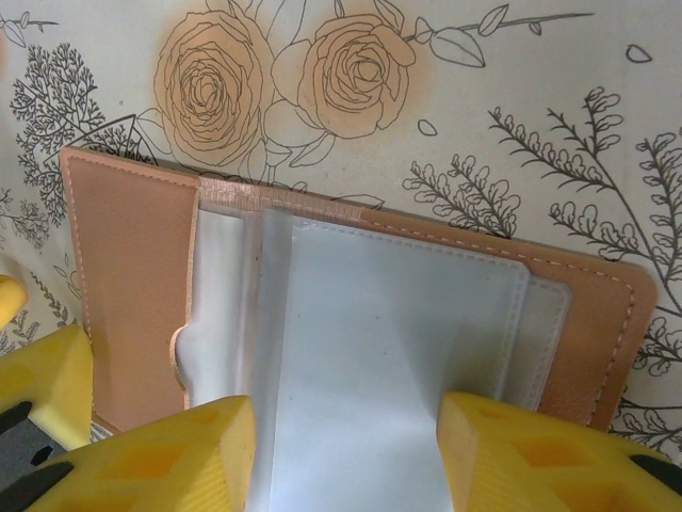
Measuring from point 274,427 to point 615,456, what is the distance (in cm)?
8.8

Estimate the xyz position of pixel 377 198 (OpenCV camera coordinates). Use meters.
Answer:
(0.008, -0.013, 0.096)

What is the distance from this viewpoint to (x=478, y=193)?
8.6cm

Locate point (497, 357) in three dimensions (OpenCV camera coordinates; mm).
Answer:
(33, 22, 91)

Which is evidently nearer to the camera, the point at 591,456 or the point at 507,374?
the point at 591,456

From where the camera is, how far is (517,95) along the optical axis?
0.08m

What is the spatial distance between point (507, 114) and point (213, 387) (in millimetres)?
111

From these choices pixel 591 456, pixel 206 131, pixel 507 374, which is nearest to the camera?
pixel 591 456

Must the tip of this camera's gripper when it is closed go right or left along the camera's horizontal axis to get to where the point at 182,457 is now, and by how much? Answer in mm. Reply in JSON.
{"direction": "left", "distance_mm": 27}

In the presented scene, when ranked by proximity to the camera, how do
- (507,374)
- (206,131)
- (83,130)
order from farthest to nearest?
(83,130) > (206,131) > (507,374)

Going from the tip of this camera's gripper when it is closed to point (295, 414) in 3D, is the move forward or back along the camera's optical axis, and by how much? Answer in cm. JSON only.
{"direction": "forward", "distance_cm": 2.4}

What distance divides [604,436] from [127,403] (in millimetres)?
150

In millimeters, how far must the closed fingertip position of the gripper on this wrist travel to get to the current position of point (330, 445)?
27

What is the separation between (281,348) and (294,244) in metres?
0.03

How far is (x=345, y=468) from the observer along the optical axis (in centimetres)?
11.4

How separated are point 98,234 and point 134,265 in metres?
0.02

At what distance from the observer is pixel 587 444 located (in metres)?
0.07

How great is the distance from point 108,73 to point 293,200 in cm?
7.3

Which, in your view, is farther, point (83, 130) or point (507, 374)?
point (83, 130)

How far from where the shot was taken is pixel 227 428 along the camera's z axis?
0.07 m

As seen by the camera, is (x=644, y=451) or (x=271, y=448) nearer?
(x=644, y=451)

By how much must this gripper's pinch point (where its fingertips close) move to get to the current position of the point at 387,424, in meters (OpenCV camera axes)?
(0.010, 0.007, 0.012)

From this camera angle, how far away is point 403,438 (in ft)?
0.34

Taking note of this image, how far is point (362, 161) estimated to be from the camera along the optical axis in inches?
3.75

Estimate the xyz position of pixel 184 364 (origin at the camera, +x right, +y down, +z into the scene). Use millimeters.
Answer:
(-51, 35, 133)

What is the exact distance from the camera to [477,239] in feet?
0.29

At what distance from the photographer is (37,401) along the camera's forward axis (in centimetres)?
12.1
